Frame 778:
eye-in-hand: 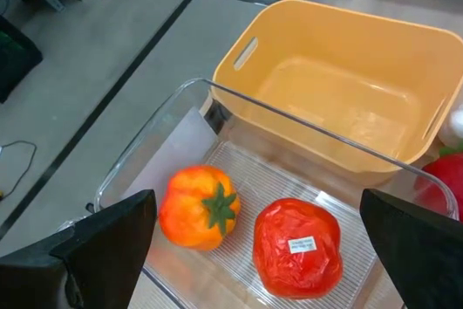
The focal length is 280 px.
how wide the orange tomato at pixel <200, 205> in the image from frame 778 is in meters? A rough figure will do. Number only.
0.07
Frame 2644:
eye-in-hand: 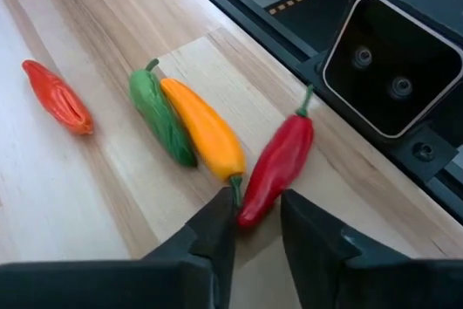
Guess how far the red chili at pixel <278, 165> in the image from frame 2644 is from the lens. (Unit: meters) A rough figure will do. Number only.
0.11
